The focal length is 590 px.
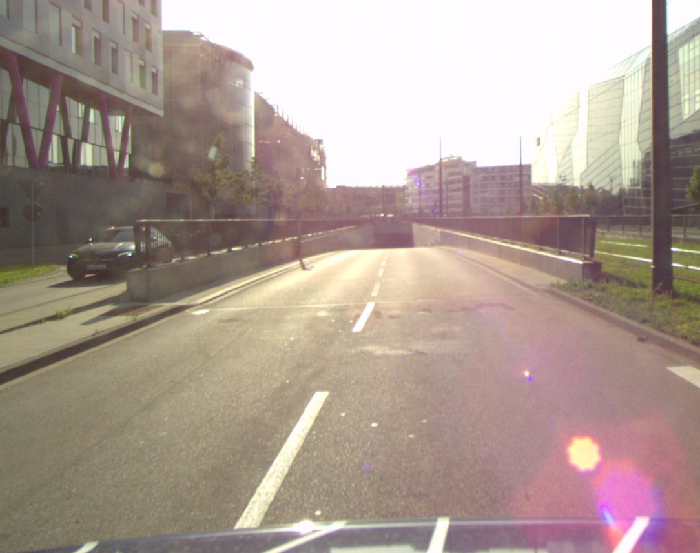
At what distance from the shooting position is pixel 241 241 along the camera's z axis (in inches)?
819

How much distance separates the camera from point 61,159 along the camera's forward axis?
1824 inches

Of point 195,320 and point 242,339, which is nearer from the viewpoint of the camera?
point 242,339

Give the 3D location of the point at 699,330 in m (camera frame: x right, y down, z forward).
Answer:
(4.68, 0.73, 7.26)

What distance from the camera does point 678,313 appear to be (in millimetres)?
8283

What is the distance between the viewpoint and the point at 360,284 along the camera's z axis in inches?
640

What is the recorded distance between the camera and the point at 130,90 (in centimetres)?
5230

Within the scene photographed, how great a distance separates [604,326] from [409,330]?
2900 mm

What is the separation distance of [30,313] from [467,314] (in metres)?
8.47

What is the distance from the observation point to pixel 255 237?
74.5ft

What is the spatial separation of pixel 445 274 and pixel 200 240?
7.21 metres

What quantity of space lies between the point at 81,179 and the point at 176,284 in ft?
116

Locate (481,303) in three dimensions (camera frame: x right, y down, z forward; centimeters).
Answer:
(266, 53, 1138)

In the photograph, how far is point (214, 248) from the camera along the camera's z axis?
17.9 meters

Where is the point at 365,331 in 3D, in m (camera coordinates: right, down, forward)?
(0.33, 0.82, 9.19)

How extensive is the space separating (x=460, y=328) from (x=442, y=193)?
5100cm

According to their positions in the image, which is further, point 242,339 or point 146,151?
point 146,151

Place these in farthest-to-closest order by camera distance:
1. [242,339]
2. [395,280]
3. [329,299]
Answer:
[395,280] > [329,299] > [242,339]

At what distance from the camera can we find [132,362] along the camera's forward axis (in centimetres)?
812

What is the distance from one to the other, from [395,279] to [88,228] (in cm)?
3563

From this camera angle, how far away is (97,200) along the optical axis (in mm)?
47651

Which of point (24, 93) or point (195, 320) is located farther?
point (24, 93)

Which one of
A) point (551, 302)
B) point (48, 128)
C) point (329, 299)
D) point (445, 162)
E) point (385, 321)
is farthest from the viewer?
point (445, 162)
